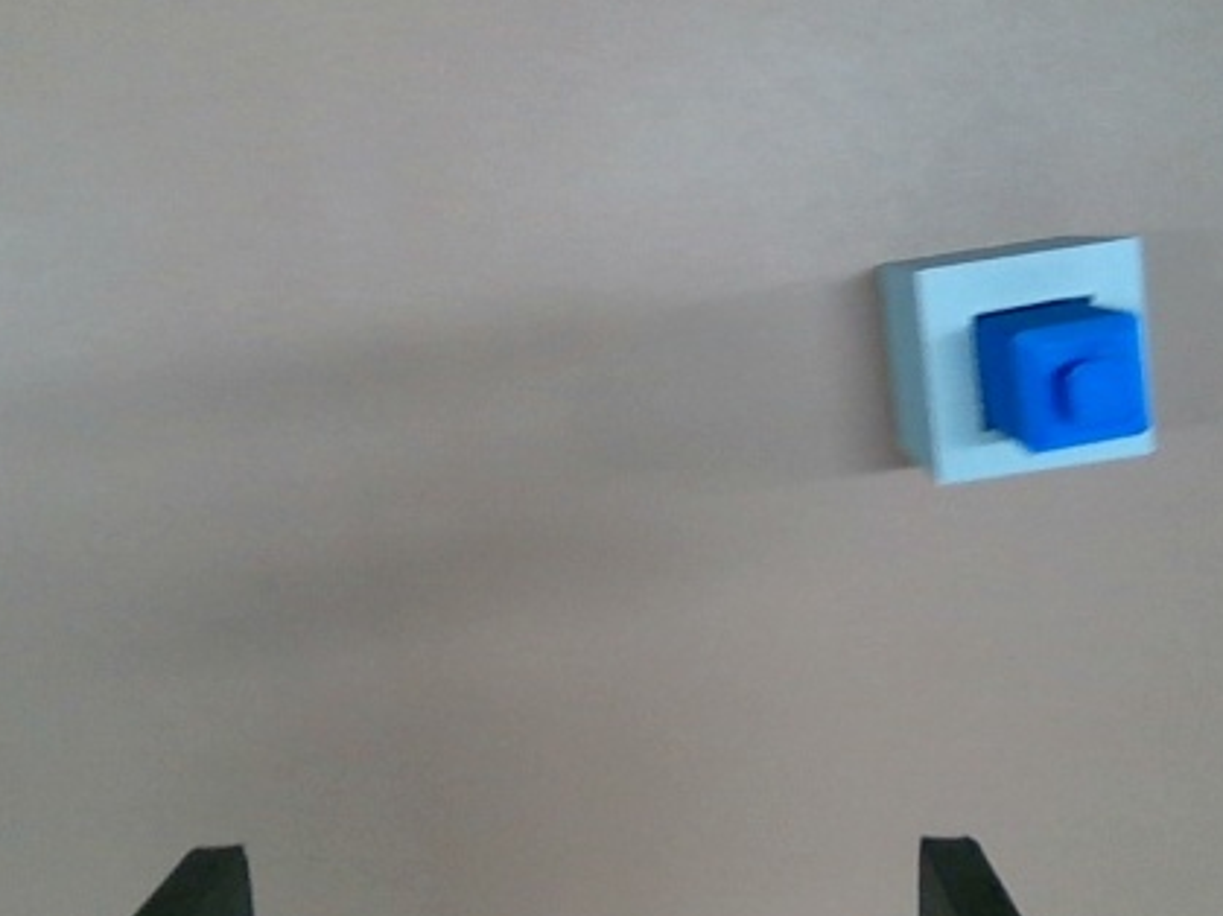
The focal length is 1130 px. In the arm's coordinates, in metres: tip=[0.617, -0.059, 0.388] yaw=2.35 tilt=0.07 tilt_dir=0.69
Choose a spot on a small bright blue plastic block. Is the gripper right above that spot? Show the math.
Small bright blue plastic block: at (1020, 357)
Going straight down, the gripper lands at: (654, 401)
Gap right in the picture ≈ 0.135 m
Gap up in the picture ≈ 0.034 m
Picture right, in the arm's axes = (cos(yaw), sin(yaw)) = (cos(2.35), sin(2.35)) = (-0.703, 0.711)
Picture up, in the arm's axes = (-sin(yaw), cos(yaw)) = (-0.711, -0.703)
Move = gap right · picture right + gap up · picture up = 0.135 · (-0.703, 0.711) + 0.034 · (-0.711, -0.703) = (-0.119, 0.072) m
New position = tip + move = (0.617, -0.059) + (-0.119, 0.072) = (0.498, 0.013) m
Distance to move = √((-0.119)² + 0.072²) = 0.139 m
Lined up (within 0.02 m)? 0.139 ≥ 0.02, so no
